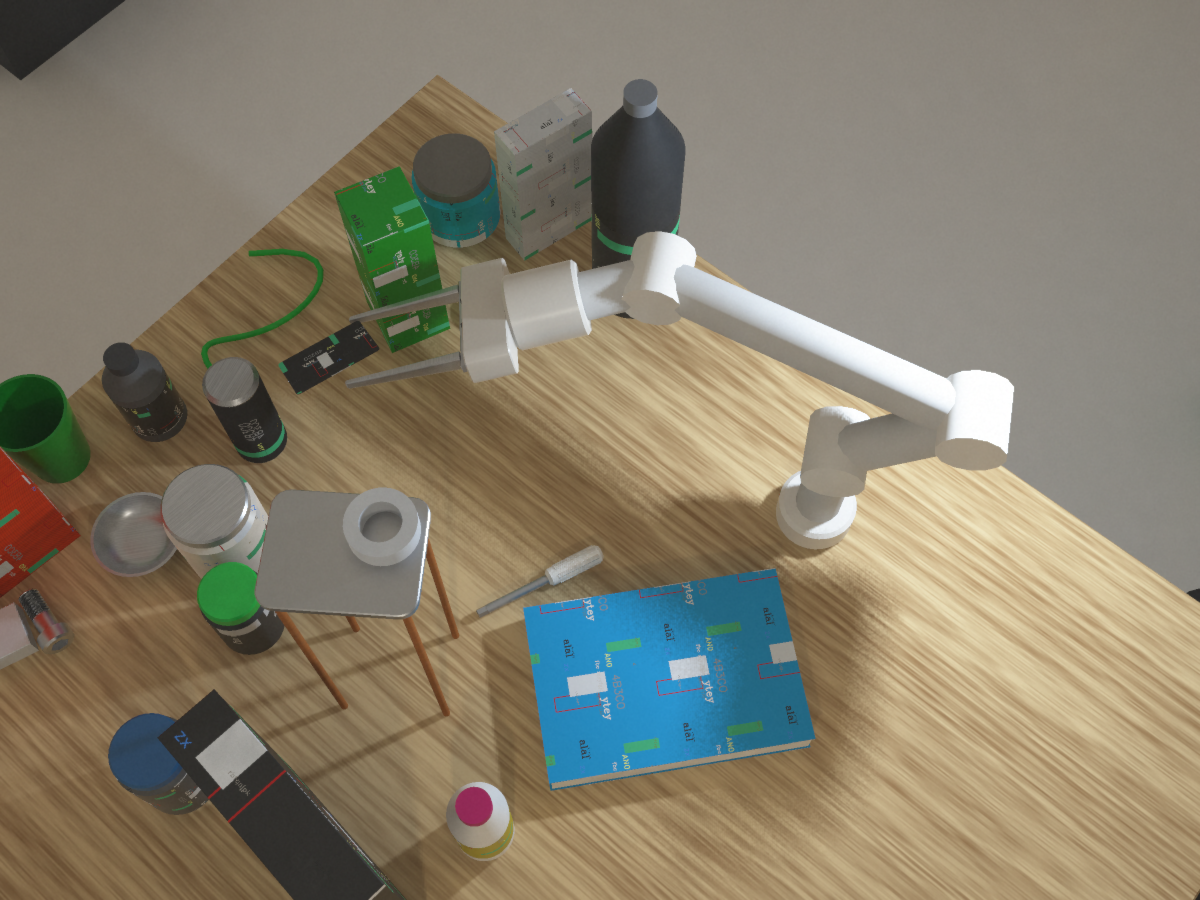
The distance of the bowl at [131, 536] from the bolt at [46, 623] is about 0.12 meters.
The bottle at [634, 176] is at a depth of 1.22 meters.
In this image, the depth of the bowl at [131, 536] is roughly 1.33 meters.
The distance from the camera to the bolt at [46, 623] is 1.27 meters.
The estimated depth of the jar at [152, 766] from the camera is 1.12 meters.
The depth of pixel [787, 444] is 1.37 meters.
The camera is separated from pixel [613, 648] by 1.25 meters.
